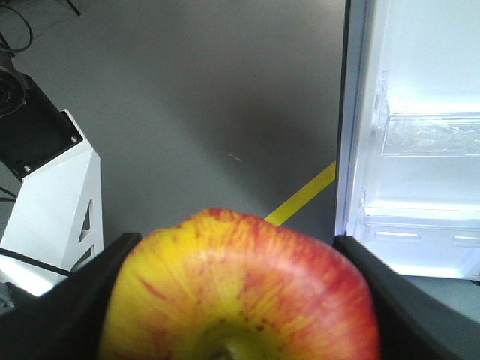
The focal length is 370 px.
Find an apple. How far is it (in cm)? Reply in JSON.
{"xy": [229, 285], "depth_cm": 8.1}
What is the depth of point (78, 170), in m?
0.538
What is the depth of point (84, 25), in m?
2.228
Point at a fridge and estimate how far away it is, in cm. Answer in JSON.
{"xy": [409, 161], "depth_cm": 62.3}
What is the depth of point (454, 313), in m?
0.081
